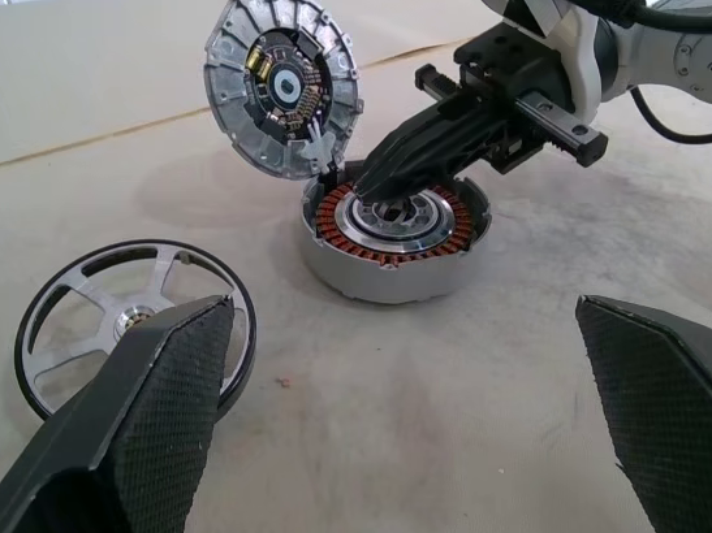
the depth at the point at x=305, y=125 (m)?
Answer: Around 0.263 m.
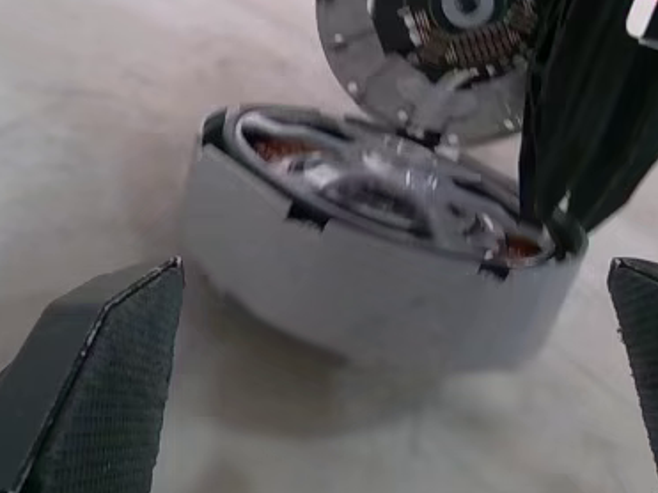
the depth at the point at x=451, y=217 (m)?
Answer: Around 0.147 m.
